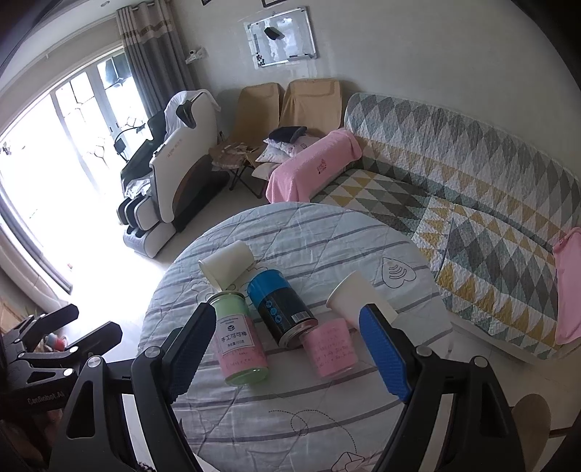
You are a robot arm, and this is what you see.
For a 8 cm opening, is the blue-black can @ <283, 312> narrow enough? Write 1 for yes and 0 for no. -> 1
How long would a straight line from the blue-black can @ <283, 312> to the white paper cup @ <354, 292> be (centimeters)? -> 9.8 cm or so.
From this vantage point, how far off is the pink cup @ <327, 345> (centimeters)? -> The camera is 25.3 cm from the pink cup @ <327, 345>.
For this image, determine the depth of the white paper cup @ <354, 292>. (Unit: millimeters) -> About 284 mm.
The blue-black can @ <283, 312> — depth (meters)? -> Estimated at 0.290 m.
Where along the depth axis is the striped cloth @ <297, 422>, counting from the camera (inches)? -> That's 9.1 in.
